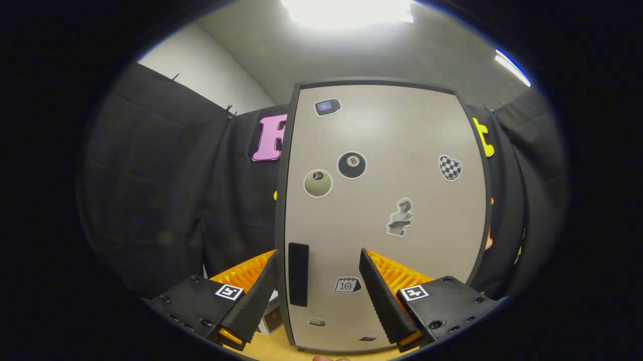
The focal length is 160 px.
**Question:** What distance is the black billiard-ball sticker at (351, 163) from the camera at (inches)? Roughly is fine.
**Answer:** Estimated at 10 inches.

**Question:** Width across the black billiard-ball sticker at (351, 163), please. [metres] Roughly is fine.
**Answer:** I'd put it at 0.05 metres.

